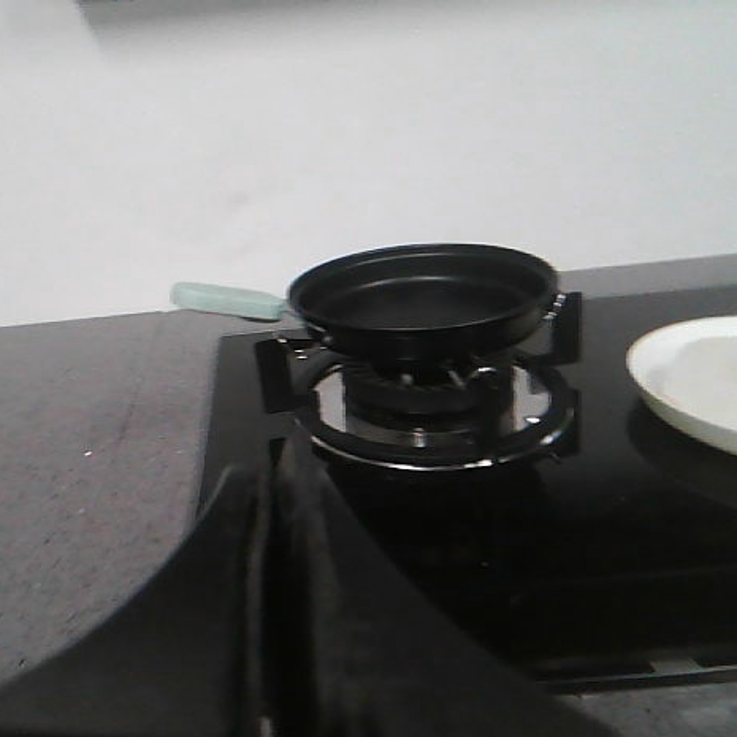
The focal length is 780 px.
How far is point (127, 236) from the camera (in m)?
0.74
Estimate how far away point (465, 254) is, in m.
0.54
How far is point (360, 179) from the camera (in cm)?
73.0
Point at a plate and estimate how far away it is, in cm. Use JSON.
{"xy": [714, 373], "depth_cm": 46.8}
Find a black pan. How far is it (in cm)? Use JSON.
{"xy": [428, 301], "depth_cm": 53.7}
